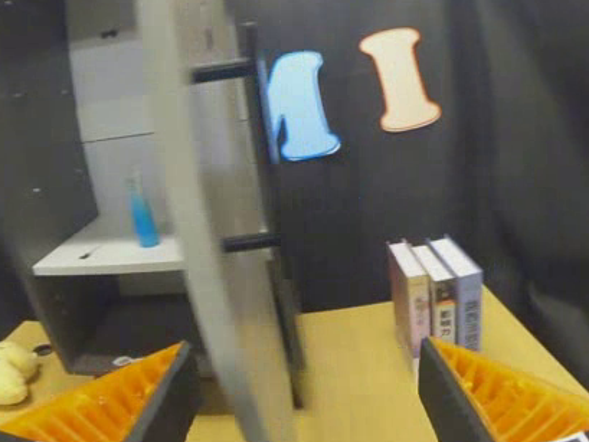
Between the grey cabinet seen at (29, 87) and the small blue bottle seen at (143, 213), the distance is 29.3 cm.
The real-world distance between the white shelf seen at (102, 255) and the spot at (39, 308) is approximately 13.7 cm.
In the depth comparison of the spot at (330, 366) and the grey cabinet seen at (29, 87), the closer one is the grey cabinet seen at (29, 87).
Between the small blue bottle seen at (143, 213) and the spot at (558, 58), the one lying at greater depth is the spot at (558, 58).
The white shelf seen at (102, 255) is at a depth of 64.0 cm.
